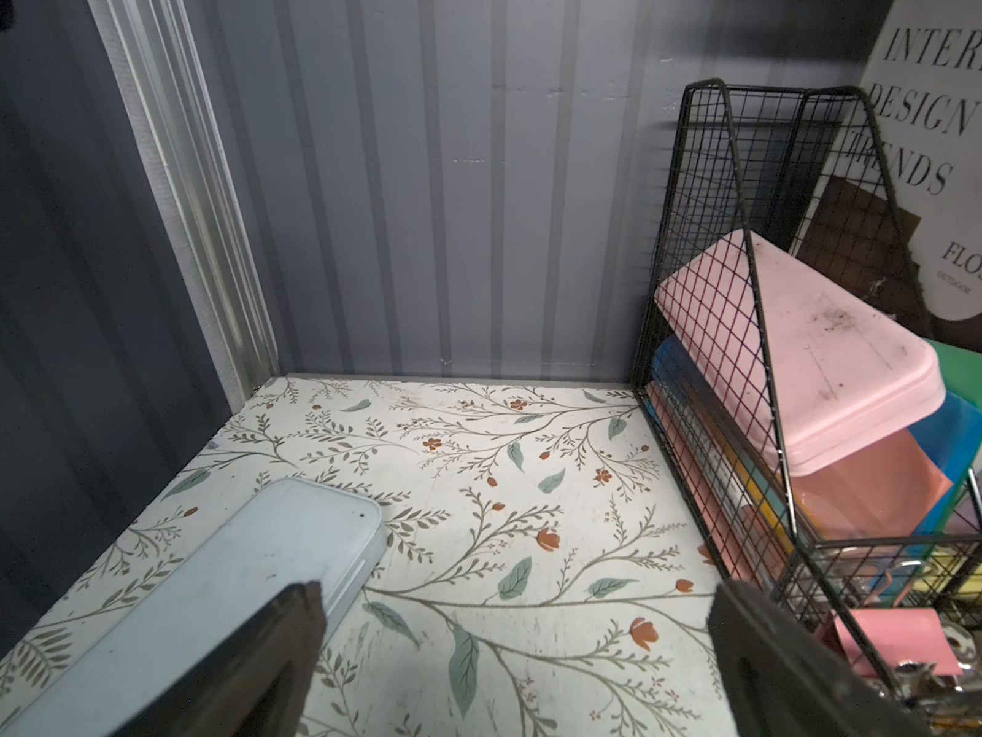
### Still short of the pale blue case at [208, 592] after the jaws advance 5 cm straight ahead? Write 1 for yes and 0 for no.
1

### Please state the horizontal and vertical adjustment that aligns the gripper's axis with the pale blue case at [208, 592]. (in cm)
15.5 cm left / 10.5 cm down

